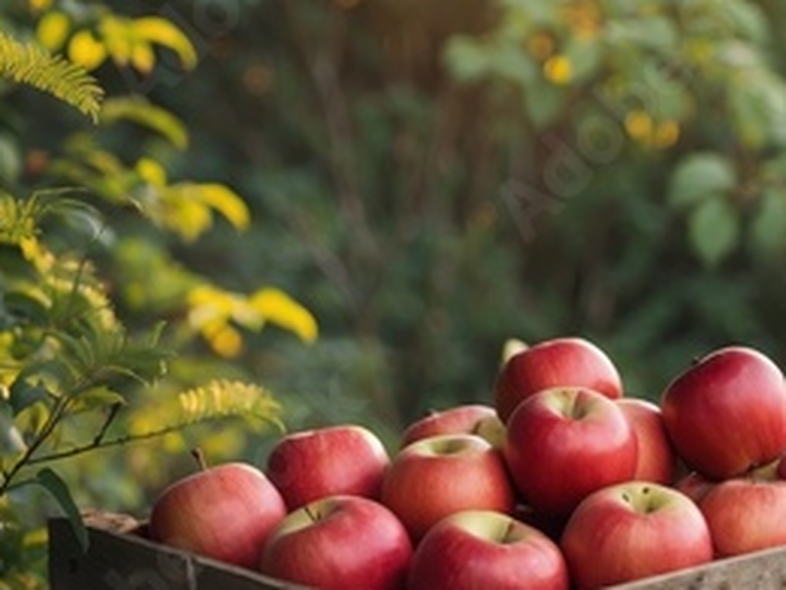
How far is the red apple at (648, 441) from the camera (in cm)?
237.2
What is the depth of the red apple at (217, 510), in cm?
227.4
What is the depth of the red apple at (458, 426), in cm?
236.8
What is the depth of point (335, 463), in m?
2.309
